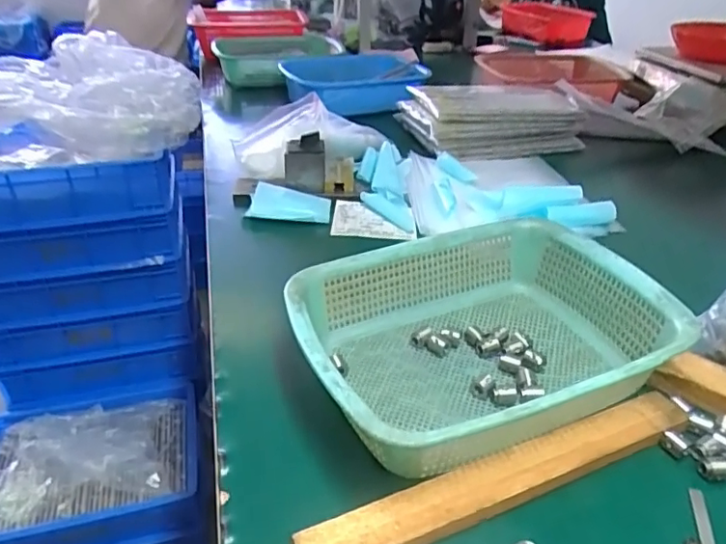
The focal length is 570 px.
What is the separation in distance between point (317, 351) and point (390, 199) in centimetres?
39.4

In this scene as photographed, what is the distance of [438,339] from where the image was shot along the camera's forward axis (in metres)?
0.526

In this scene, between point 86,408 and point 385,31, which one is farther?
point 385,31

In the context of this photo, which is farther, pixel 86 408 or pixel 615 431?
pixel 86 408

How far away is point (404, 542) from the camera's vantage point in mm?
357

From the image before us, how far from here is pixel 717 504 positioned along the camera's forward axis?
40.2 centimetres

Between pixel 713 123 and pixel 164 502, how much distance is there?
1.151 m

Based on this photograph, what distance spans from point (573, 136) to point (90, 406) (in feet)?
3.547

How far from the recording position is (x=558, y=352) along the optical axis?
1.757 ft

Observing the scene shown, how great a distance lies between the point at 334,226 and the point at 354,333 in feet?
0.741

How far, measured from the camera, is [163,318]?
1148 millimetres

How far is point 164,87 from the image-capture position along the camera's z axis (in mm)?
1067

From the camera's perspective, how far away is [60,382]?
3.798 feet

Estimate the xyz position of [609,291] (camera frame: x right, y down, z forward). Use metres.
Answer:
(0.225, 0.018, 0.517)

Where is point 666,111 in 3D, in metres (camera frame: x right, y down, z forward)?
(0.519, -0.275, 0.970)

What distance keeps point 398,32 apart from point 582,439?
1.445 m

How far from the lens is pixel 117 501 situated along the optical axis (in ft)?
3.372

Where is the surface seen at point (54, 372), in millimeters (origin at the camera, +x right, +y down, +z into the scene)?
(-621, 203, 1142)

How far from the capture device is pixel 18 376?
1125 mm

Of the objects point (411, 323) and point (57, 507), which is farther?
point (57, 507)

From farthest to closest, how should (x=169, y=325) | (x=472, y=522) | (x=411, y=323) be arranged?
1. (x=169, y=325)
2. (x=411, y=323)
3. (x=472, y=522)

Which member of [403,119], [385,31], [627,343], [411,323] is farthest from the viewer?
[385,31]

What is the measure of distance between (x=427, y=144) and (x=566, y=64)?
1.622 ft
